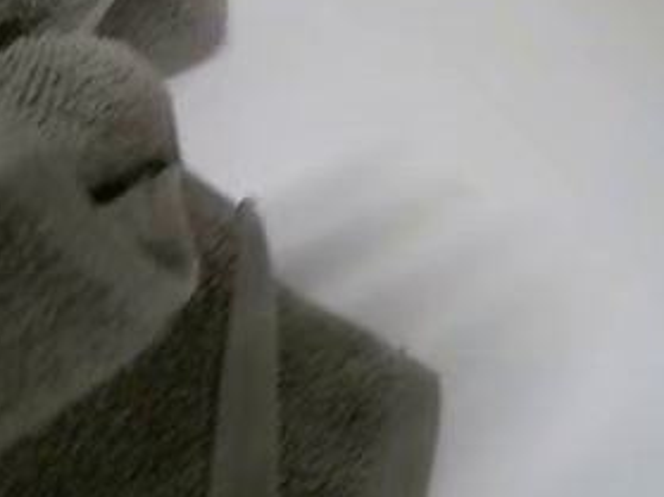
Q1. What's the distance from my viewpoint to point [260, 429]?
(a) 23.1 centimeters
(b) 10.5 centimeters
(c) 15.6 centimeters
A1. (a) 23.1 centimeters

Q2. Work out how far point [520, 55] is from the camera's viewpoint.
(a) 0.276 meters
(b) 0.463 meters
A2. (b) 0.463 meters

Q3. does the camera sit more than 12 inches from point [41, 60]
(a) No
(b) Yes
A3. (a) No

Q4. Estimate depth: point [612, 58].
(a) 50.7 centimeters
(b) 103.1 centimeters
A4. (a) 50.7 centimeters

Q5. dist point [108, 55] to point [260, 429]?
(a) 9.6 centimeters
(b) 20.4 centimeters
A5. (a) 9.6 centimeters

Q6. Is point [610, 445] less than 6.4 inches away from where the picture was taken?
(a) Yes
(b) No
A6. (b) No

